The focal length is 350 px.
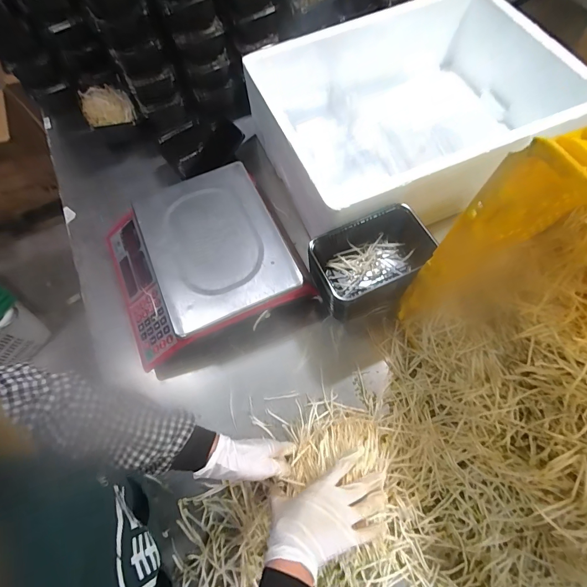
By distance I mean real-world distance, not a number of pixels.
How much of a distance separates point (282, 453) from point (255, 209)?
39.8 centimetres

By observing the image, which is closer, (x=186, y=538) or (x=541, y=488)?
(x=541, y=488)

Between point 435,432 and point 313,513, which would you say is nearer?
point 313,513

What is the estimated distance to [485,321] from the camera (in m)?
0.520

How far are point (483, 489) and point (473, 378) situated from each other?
0.160 m

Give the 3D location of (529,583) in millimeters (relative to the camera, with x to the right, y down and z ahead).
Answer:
(323, 397, 472)

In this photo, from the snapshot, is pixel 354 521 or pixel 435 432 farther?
pixel 435 432

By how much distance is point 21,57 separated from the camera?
828mm

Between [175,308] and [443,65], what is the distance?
93.3cm

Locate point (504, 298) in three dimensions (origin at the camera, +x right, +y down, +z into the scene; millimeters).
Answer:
(307, 8, 503)

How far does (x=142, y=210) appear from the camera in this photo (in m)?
0.625

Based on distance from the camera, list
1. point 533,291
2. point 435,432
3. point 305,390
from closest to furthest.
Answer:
point 533,291 < point 435,432 < point 305,390

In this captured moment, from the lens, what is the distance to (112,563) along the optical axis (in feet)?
0.867

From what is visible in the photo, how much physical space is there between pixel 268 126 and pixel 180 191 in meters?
0.224

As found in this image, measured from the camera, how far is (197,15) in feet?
2.249

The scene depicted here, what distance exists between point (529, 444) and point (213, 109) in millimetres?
937

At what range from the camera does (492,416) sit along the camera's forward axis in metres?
0.486

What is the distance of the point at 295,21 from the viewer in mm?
786

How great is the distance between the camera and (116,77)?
886mm

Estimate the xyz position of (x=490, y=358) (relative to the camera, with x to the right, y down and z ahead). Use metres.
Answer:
(0.294, 0.097, 0.515)

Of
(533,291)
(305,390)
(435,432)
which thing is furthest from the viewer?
(305,390)

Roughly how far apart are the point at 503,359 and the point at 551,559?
26.6cm

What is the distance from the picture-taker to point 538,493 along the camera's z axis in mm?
451
